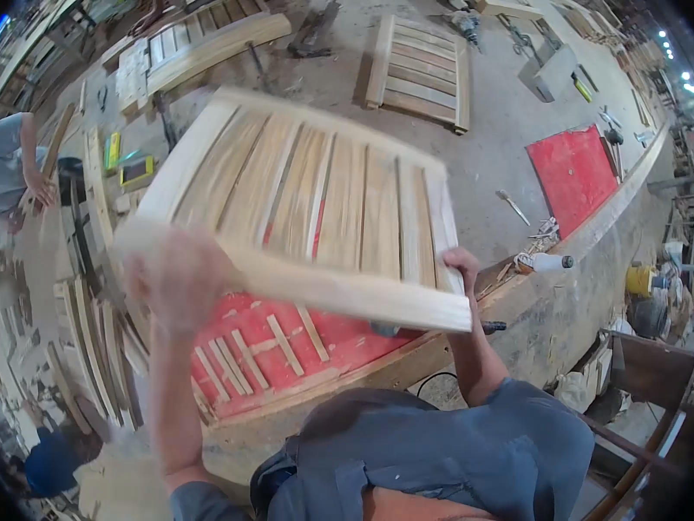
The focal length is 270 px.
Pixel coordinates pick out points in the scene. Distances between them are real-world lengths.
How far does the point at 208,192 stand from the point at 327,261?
0.151 metres

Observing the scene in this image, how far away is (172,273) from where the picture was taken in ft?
0.600

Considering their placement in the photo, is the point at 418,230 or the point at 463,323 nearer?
the point at 463,323

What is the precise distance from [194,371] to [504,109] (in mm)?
1249

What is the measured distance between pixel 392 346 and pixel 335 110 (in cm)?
63.0

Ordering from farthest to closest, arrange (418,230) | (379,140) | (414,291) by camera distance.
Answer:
(379,140) > (418,230) > (414,291)

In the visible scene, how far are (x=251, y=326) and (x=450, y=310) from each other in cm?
49.4

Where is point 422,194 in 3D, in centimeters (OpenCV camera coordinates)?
(11.5, -9.8, 38.2)

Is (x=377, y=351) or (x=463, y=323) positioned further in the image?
(x=377, y=351)

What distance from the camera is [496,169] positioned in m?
0.678

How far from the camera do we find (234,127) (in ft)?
1.011

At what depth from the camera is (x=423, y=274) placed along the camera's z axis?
314mm

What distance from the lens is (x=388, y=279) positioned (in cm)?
29.2

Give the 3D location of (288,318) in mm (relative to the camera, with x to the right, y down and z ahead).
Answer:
(-141, 142, 630)

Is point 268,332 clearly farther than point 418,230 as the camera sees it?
Yes

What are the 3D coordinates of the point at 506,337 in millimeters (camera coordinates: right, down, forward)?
(1044, 504, 1469)

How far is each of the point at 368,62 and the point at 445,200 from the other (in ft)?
1.743

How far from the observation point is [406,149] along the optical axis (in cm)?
42.2

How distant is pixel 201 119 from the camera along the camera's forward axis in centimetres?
29.5

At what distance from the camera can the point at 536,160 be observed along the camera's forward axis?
682mm

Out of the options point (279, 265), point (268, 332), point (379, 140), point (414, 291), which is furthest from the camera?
point (268, 332)

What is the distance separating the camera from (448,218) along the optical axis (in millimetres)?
378

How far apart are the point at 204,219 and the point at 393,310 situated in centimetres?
22.0
